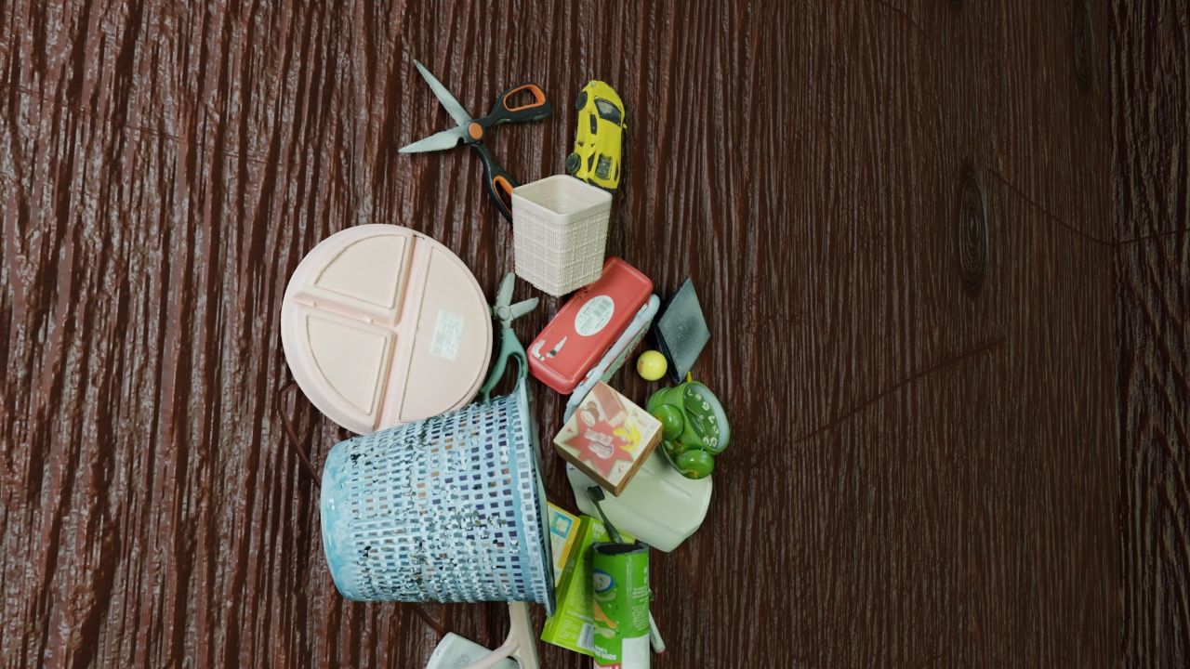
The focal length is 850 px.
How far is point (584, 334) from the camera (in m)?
1.024
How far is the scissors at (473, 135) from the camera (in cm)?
99.2
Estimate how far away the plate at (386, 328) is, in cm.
88.3
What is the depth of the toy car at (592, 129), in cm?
109.7
